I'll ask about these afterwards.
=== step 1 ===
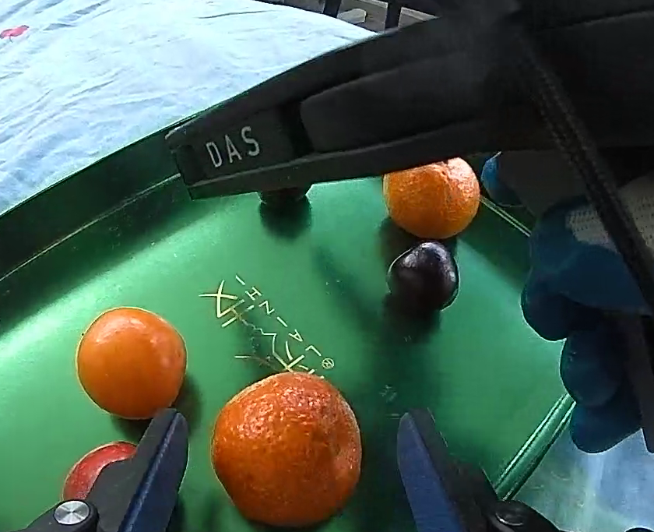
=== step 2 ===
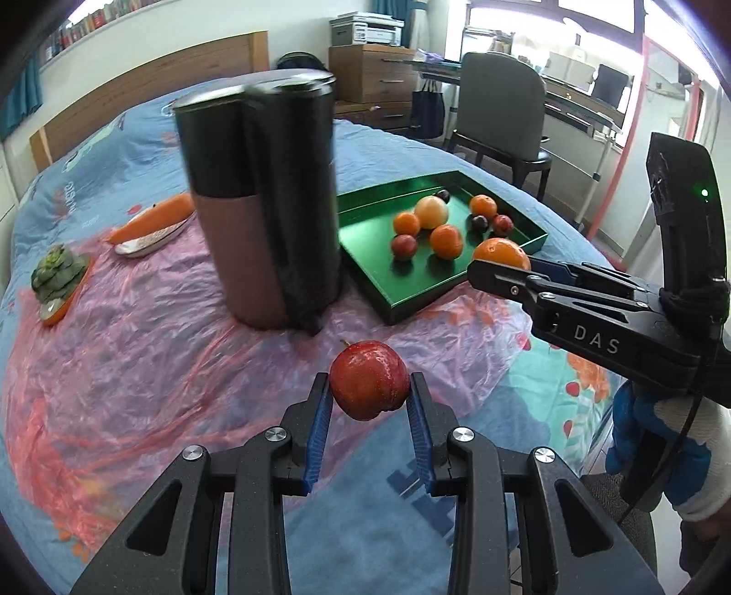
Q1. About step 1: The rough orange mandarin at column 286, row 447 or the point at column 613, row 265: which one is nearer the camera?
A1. point at column 613, row 265

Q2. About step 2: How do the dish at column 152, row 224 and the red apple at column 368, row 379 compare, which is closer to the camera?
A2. red apple

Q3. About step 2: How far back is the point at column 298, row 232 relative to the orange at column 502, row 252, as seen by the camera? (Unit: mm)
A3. 46

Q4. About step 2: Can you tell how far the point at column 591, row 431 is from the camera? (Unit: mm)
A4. 210

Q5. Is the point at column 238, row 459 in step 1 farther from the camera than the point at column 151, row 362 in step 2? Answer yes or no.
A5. no

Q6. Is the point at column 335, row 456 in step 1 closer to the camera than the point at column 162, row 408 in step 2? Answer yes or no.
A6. yes

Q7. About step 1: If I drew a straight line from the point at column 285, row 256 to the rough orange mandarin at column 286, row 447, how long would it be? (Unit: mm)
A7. 109

